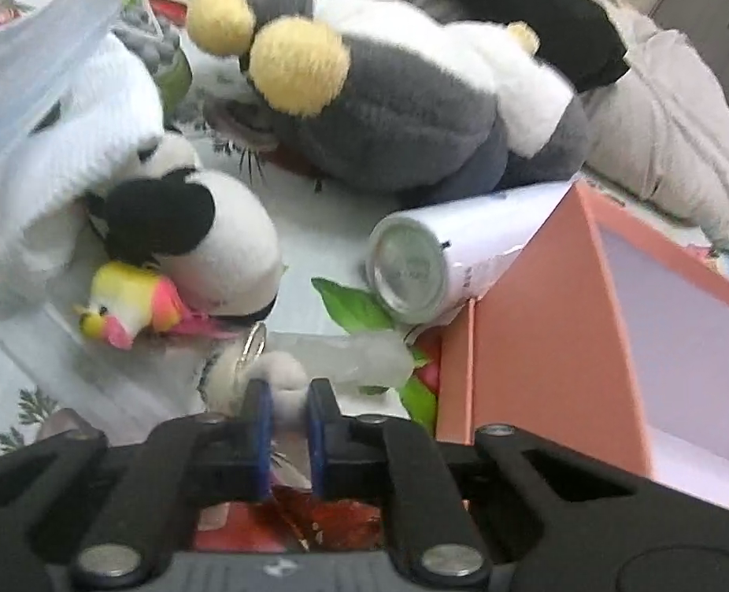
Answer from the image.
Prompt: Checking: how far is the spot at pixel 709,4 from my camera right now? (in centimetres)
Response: approx. 161.5 cm

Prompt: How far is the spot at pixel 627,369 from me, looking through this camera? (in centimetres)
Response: approx. 17.4 cm

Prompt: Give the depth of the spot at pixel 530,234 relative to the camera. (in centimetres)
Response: approx. 34.7 cm

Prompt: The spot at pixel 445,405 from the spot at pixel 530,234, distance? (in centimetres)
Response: approx. 12.4 cm

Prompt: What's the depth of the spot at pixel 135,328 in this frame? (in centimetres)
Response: approx. 19.5 cm

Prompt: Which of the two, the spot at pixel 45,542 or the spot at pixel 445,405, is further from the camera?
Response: the spot at pixel 445,405

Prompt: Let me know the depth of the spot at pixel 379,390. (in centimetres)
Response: approx. 28.6 cm

